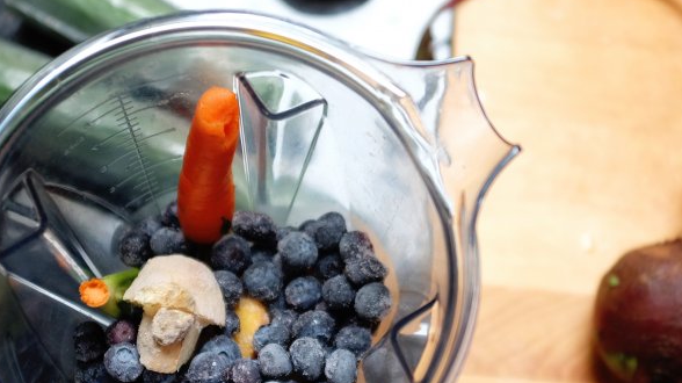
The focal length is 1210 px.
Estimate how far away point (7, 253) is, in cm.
44.4
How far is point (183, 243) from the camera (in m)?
0.474
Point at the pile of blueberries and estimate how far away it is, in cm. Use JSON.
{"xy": [225, 380], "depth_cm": 44.7}
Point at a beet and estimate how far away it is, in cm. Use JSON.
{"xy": [673, 329], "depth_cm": 52.6}
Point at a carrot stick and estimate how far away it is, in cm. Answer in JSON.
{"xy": [209, 167], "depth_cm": 44.7}
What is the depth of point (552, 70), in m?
0.572
